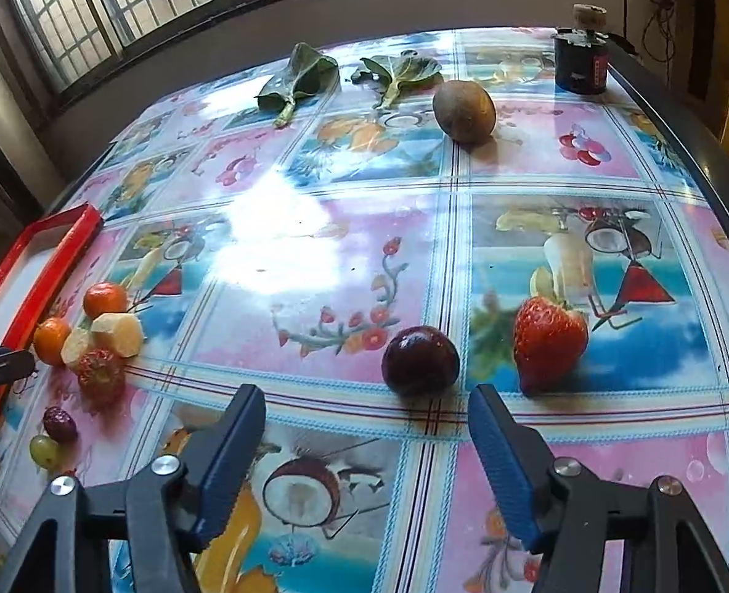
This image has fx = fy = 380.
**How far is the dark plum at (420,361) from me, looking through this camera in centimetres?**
13.8

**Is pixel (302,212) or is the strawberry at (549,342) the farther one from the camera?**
pixel (302,212)

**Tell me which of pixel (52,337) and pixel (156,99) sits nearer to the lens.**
pixel (52,337)

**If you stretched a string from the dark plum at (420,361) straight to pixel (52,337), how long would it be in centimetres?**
25.5

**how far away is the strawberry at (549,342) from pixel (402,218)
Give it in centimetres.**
12.3

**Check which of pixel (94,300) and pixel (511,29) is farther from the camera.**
pixel (511,29)

